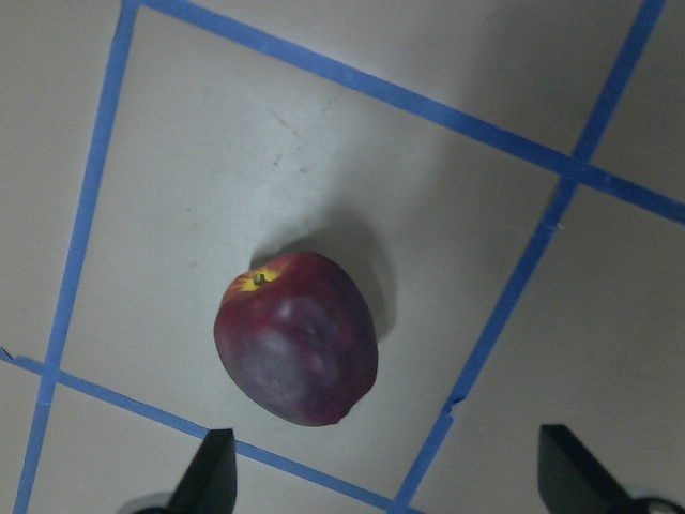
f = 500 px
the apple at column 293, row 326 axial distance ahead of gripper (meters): 0.068
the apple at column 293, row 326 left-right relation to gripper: left
